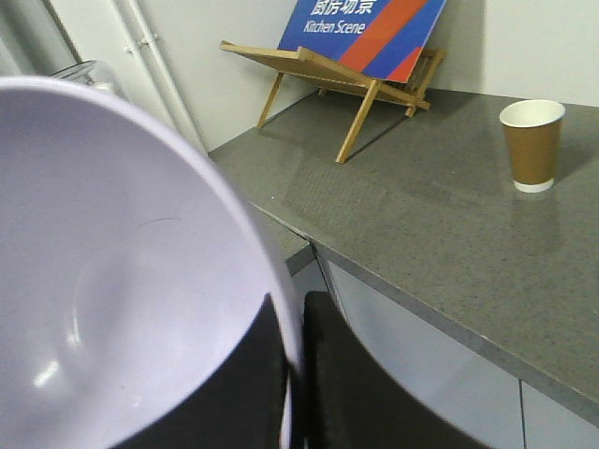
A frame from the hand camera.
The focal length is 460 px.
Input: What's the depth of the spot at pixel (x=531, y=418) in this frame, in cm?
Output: I'd estimate 59.8 cm.
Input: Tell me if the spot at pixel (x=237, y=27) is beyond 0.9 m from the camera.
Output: yes
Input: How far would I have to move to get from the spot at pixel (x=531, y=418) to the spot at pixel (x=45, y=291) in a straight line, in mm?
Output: I'd say 626 mm.
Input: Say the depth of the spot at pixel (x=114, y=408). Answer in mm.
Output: 166 mm, roughly.
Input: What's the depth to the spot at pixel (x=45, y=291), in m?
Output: About 0.172 m.
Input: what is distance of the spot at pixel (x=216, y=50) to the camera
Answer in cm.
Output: 128.4 cm, roughly.
